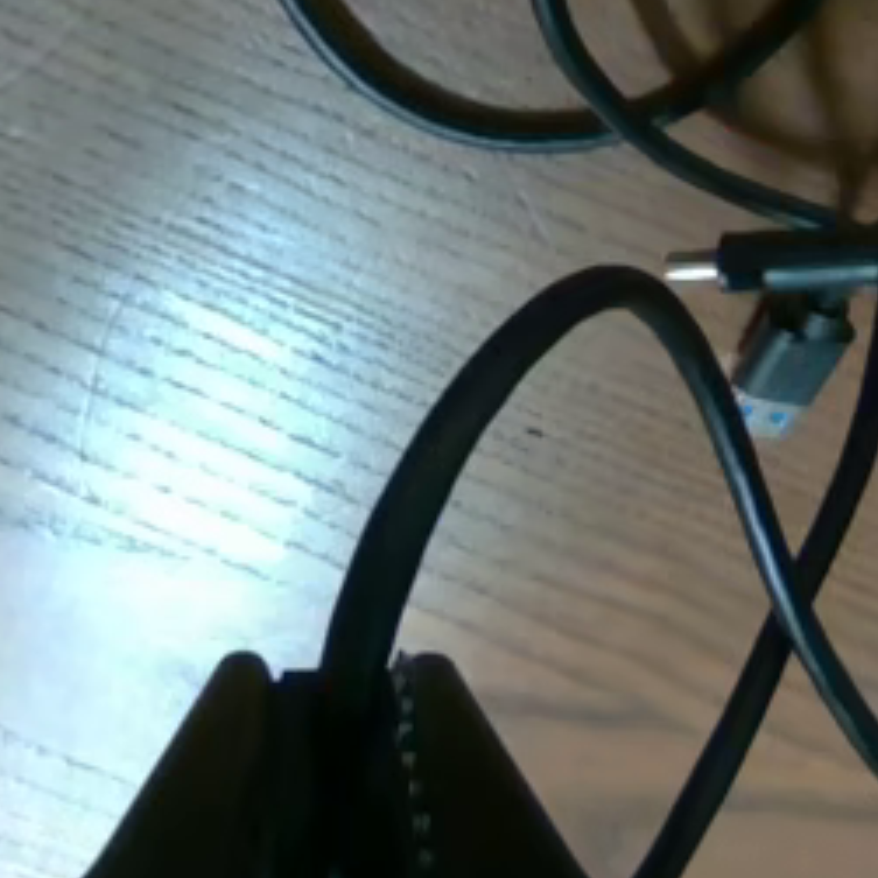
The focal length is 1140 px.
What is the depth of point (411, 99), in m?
0.187
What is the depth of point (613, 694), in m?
0.250
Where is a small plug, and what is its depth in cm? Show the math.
Location: (795, 337)
Opposite edges: (745, 422), (821, 296)
Size in pixels = √((821 − 745)² + (422 − 296)²) = 147 px
Real size ≈ 2.6 cm
Distance = focal length × real size / size in pixels = 1140 × 2.6 / 147 = 20.2 cm
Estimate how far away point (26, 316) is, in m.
0.212
